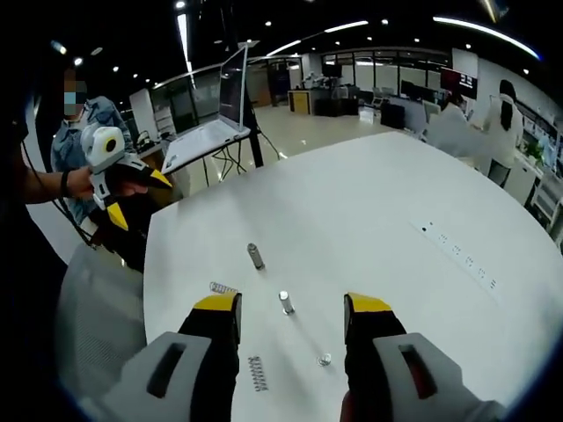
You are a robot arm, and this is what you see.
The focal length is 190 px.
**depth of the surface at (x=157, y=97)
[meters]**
4.00

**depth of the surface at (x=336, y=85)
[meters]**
4.15

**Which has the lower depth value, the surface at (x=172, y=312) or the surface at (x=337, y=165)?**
surface at (x=172, y=312)

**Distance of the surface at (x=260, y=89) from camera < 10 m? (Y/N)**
Y.

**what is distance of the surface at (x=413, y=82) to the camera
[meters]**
3.53

